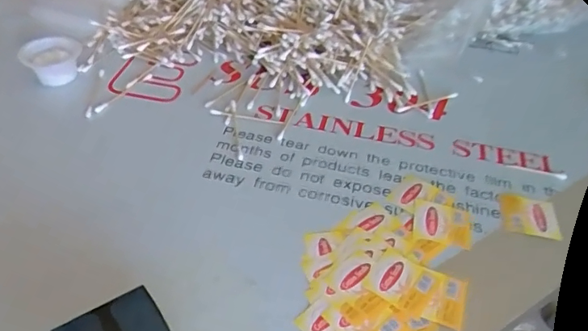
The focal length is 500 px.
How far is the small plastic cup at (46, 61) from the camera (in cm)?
48.2
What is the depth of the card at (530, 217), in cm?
39.8
